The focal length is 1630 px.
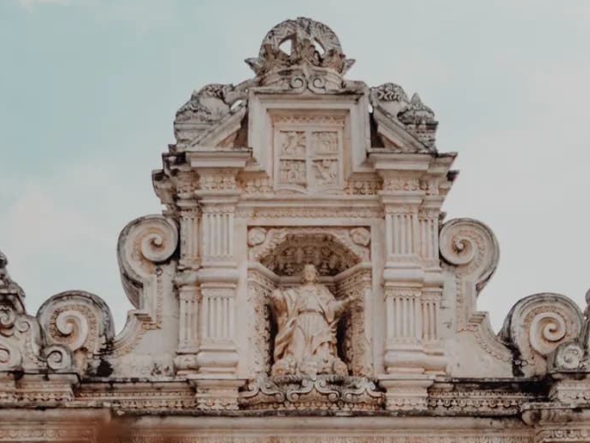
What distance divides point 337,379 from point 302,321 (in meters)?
0.82

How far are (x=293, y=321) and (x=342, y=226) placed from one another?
114cm

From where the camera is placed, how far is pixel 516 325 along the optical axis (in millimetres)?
16235

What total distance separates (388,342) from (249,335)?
4.52ft

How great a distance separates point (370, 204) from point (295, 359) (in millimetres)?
1831

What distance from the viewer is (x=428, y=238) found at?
54.2 ft

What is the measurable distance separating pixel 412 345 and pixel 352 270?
3.67 ft

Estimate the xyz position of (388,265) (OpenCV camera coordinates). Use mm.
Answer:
(932, 436, 16275)

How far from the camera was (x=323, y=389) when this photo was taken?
15.5 m

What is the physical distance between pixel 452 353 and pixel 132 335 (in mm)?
3191

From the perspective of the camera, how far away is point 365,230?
1659cm

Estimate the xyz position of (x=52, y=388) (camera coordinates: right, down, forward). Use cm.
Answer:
(-231, 159, 1554)

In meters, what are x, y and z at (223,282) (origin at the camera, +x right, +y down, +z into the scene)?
(-0.71, 0.60, 16.13)

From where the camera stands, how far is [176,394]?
15.7 meters

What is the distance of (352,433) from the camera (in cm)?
1513

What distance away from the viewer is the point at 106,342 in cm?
1610

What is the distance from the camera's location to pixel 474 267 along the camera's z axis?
16551mm

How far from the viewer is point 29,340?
1578cm
